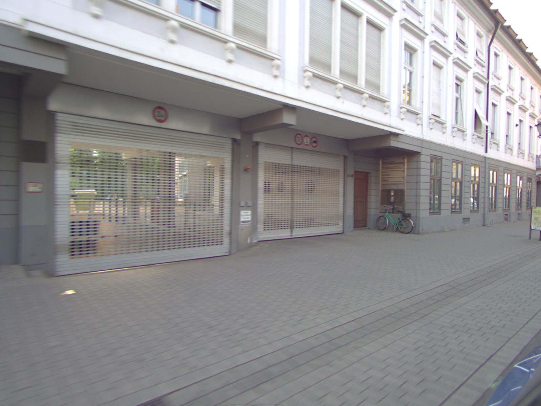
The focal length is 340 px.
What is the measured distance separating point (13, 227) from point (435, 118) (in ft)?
49.1

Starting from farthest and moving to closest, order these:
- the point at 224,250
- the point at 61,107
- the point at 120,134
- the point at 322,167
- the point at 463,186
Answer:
the point at 463,186
the point at 322,167
the point at 224,250
the point at 120,134
the point at 61,107

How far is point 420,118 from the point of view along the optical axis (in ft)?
44.9

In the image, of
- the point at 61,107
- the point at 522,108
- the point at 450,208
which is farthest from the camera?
the point at 522,108

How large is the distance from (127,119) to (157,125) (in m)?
0.75

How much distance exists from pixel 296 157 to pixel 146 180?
544 centimetres

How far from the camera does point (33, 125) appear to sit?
655 centimetres

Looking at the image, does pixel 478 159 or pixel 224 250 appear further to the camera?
pixel 478 159

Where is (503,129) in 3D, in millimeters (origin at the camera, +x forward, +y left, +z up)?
(21329, -14344, 4368)

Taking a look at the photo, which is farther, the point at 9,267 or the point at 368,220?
the point at 368,220

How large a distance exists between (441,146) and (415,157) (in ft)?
4.12

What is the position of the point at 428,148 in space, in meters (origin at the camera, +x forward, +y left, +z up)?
(14.26, -6.55, 2.20)

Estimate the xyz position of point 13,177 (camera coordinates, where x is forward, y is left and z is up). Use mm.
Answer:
(6468, 5123, 482)

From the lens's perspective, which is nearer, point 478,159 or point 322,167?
point 322,167

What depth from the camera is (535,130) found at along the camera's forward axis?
27142 millimetres

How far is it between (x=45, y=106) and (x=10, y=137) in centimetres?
88

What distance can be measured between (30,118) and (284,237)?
304 inches

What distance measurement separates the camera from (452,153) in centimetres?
1599

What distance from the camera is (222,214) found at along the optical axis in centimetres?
972

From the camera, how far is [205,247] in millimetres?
9381

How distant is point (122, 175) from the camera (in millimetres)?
7788

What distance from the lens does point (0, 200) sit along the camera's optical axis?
6.35m

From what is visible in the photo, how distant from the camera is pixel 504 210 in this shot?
71.0 ft
